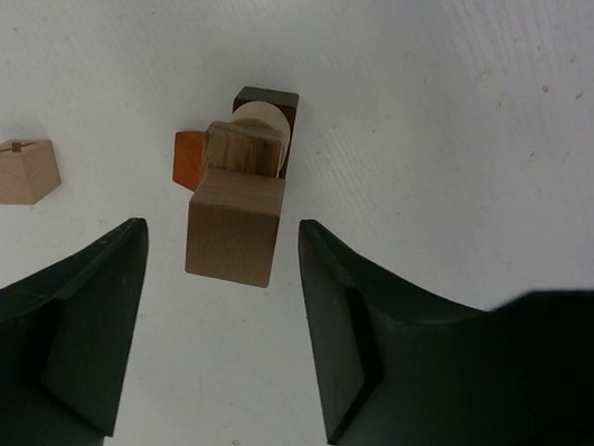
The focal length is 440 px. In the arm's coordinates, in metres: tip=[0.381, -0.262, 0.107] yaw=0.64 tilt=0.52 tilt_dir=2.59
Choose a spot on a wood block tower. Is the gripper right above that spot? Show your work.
Wood block tower: at (247, 149)
Spot straight below the gripper: (222, 246)
Gap right in the picture ≈ 0.003 m
Gap up in the picture ≈ 0.028 m
Picture right, in the arm's axes = (cos(yaw), sin(yaw)) = (cos(0.64), sin(0.64)) = (0.802, 0.597)
Picture up, in the arm's axes = (-sin(yaw), cos(yaw)) = (-0.597, 0.802)
Move = gap right × picture right + gap up × picture up = 0.003 × (0.802, 0.597) + 0.028 × (-0.597, 0.802) = (-0.014, 0.024) m
Goal = tip + move = (0.381, -0.262) + (-0.014, 0.024) = (0.367, -0.238) m
Length of the move = √((-0.014)² + 0.024²) = 0.028 m
Lined up (within 0.02 m)? 0.028 ≥ 0.02, so no
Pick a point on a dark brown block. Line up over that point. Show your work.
Dark brown block: at (272, 95)
Spot straight below the gripper: (222, 246)
Gap right in the picture ≈ 0.004 m
Gap up in the picture ≈ 0.038 m
Picture right, in the arm's axes = (cos(yaw), sin(yaw)) = (cos(0.64), sin(0.64)) = (0.802, 0.597)
Picture up, in the arm's axes = (-sin(yaw), cos(yaw)) = (-0.597, 0.802)
Move = gap right × picture right + gap up × picture up = 0.004 × (0.802, 0.597) + 0.038 × (-0.597, 0.802) = (-0.019, 0.033) m
Goal = tip + move = (0.381, -0.262) + (-0.019, 0.033) = (0.362, -0.229) m
Length of the move = √((-0.019)² + 0.033²) = 0.038 m
Lined up before moving (within 0.02 m)? 0.038 ≥ 0.02, so no
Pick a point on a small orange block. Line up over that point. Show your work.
Small orange block: at (188, 157)
Spot straight below the gripper: (222, 246)
Gap right in the picture ≈ -0.040 m
Gap up in the picture ≈ 0.003 m
Picture right, in the arm's axes = (cos(yaw), sin(yaw)) = (cos(0.64), sin(0.64)) = (0.802, 0.597)
Picture up, in the arm's axes = (-sin(yaw), cos(yaw)) = (-0.597, 0.802)
Move = gap right × picture right + gap up × picture up = -0.040 × (0.802, 0.597) + 0.003 × (-0.597, 0.802) = (-0.034, -0.021) m
Goal = tip + move = (0.381, -0.262) + (-0.034, -0.021) = (0.347, -0.283) m
Length of the move = √((-0.034)² + (-0.021)²) = 0.040 m
Lined up before moving (within 0.02 m)? 0.040 ≥ 0.02, so no
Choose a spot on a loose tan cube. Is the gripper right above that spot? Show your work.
Loose tan cube: at (16, 172)
Spot straight below the gripper: (222, 246)
Gap right in the picture ≈ -0.135 m
Gap up in the picture ≈ -0.007 m, after correcting for the viewing angle (in raw pixels, the point is above the landing spot)
Picture right, in the arm's axes = (cos(yaw), sin(yaw)) = (cos(0.64), sin(0.64)) = (0.802, 0.597)
Picture up, in the arm's axes = (-sin(yaw), cos(yaw)) = (-0.597, 0.802)
Move = gap right × picture right + gap up × picture up = -0.135 × (0.802, 0.597) + (-0.007) × (-0.597, 0.802) = (-0.104, -0.086) m
Goal = tip + move = (0.381, -0.262) + (-0.104, -0.086) = (0.277, -0.348) m
Length of the move = √((-0.104)² + (-0.086)²) = 0.135 m
Lined up (within 0.02 m)? 0.135 ≥ 0.02, so no
